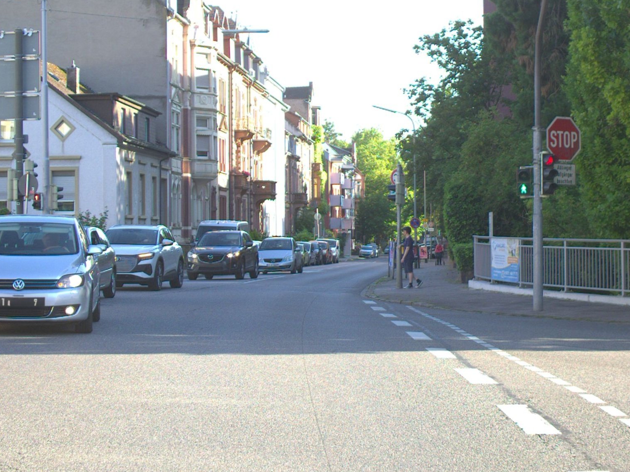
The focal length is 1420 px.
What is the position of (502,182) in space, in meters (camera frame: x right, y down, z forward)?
(5.82, -1.63, 43.79)

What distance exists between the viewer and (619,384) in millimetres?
12941

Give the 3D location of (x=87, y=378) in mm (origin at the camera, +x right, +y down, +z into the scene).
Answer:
(-2111, 1317, 13191)

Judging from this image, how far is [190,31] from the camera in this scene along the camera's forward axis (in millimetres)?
77036

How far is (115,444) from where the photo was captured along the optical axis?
941 centimetres

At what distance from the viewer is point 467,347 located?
1721 centimetres

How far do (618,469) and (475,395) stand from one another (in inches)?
139

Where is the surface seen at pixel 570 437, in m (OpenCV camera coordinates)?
(1.77, 1.39, 9.81)

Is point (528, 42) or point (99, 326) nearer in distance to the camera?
point (99, 326)

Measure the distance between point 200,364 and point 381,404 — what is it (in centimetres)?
367

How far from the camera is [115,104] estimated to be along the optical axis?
63.5 metres

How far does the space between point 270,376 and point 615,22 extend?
14851 mm

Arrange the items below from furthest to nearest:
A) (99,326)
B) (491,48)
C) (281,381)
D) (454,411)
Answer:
(491,48)
(99,326)
(281,381)
(454,411)

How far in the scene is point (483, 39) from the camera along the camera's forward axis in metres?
56.1

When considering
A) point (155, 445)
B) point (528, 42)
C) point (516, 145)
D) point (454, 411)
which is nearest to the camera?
point (155, 445)

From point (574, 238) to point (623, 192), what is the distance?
220 centimetres

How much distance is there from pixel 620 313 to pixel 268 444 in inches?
712

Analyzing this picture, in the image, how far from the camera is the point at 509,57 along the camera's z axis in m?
55.6

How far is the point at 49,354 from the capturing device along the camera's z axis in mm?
15388

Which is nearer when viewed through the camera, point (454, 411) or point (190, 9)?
point (454, 411)

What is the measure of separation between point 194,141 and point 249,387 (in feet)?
217

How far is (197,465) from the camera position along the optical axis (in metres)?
8.59

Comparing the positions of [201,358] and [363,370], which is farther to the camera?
[201,358]
